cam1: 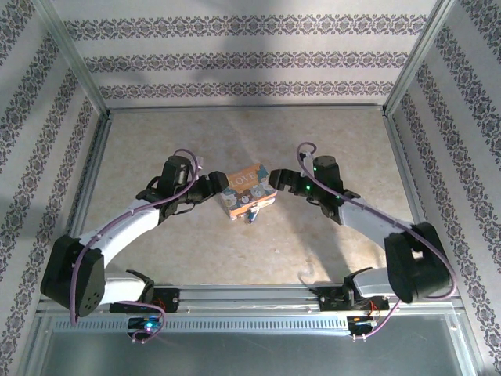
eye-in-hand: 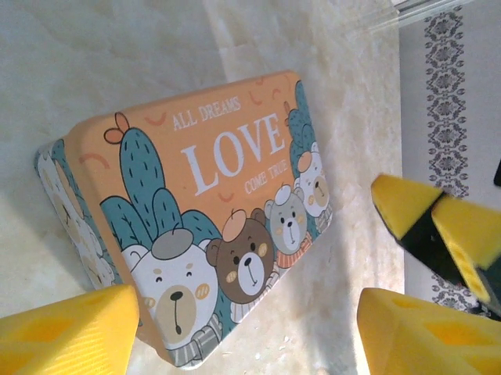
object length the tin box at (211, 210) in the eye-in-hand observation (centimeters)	18.5
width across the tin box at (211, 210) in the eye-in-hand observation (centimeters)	12.7
